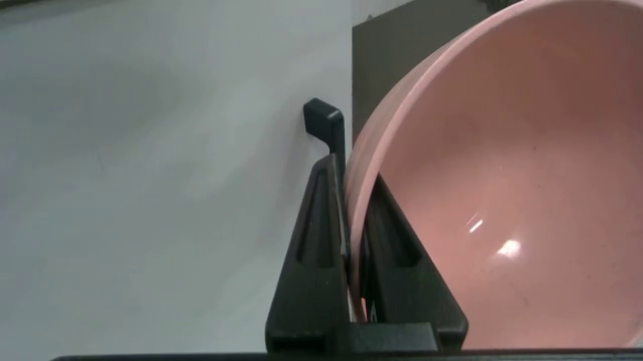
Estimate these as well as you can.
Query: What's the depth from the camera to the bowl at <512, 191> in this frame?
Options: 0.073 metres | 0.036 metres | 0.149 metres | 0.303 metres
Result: 0.149 metres
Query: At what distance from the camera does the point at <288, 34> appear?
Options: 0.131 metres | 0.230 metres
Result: 0.131 metres
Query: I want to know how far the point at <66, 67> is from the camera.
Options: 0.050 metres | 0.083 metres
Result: 0.083 metres
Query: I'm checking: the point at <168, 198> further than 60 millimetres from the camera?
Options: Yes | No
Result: Yes
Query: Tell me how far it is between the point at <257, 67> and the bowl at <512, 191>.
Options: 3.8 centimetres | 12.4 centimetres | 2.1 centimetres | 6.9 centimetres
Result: 12.4 centimetres
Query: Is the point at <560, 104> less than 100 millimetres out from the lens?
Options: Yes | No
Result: No
